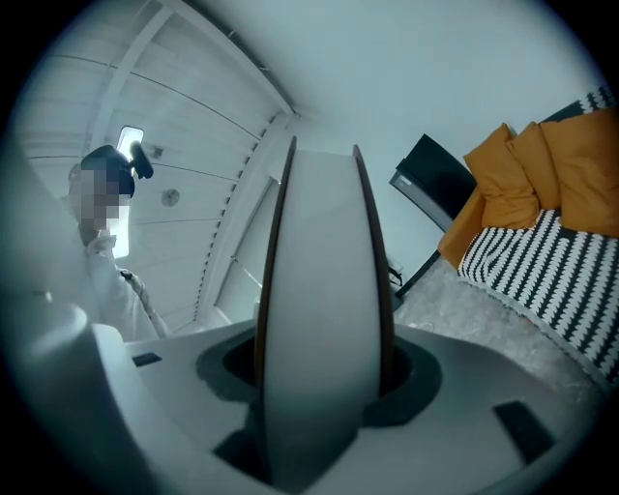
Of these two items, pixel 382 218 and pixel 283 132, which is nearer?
pixel 382 218

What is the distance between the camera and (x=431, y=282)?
125.3cm

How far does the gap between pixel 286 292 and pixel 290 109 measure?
239.6 centimetres

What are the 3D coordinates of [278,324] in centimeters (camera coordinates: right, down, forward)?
(-1.8, 4.2, 6.9)

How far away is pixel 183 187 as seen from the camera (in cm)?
134.1

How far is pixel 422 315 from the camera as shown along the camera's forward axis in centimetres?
107.6

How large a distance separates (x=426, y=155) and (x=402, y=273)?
4.083ft

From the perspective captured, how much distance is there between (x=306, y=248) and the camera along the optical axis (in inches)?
3.44

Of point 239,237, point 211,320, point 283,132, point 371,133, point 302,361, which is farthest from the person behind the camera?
point 211,320

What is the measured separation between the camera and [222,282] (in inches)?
110.55

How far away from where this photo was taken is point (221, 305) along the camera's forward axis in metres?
3.015

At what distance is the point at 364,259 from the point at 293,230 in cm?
4.7

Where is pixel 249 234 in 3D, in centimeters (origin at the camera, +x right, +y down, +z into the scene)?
(-106.5, -16.2, 234.9)

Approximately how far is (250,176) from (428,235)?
238.5 centimetres

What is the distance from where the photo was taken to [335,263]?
0.278ft

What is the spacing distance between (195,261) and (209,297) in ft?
3.651

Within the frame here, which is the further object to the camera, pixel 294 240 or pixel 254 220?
pixel 254 220

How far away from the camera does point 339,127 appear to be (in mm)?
1471

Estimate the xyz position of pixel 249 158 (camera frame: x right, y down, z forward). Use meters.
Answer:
(-0.930, -1.267, 1.876)

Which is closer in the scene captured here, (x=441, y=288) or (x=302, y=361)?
(x=302, y=361)

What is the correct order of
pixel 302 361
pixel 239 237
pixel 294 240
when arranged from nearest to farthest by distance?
pixel 302 361
pixel 294 240
pixel 239 237

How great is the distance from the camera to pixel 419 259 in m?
1.444

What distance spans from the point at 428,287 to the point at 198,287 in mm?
4053
